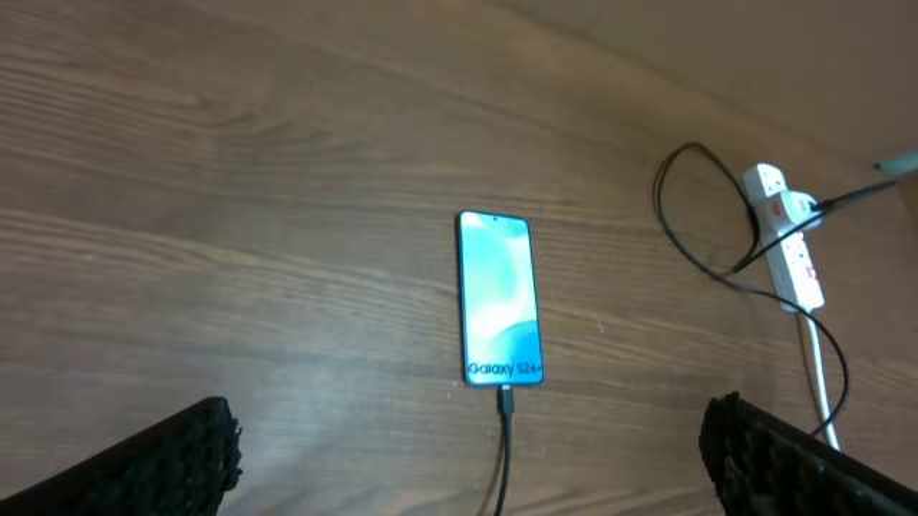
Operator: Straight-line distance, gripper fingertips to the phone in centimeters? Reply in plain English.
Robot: Approximately 31.7 centimeters.
